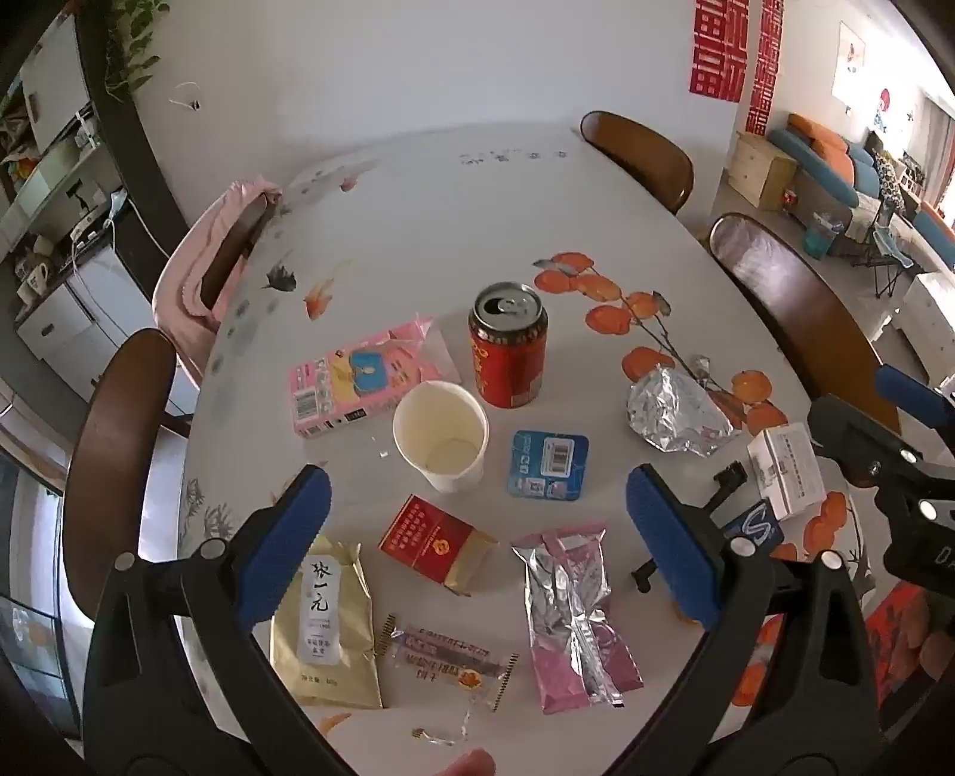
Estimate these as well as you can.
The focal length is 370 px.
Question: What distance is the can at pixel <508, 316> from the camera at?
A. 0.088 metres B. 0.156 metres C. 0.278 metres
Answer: C

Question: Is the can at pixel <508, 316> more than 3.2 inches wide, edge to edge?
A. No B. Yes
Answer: A

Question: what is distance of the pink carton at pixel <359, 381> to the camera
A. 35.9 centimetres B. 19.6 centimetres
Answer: A

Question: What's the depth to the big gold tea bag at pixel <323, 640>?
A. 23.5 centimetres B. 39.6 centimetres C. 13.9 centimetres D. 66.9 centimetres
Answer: A

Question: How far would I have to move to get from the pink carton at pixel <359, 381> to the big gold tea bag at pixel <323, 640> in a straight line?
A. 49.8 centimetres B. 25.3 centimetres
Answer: B

